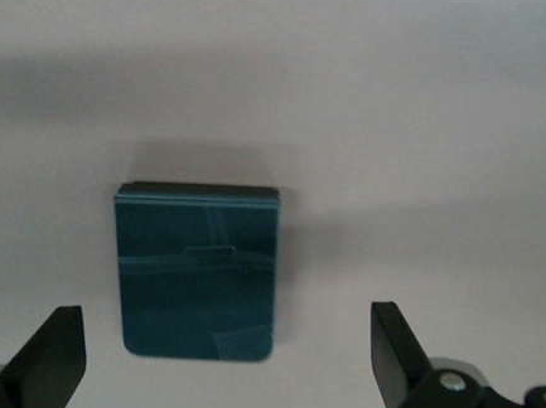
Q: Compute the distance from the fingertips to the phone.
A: 2 inches.
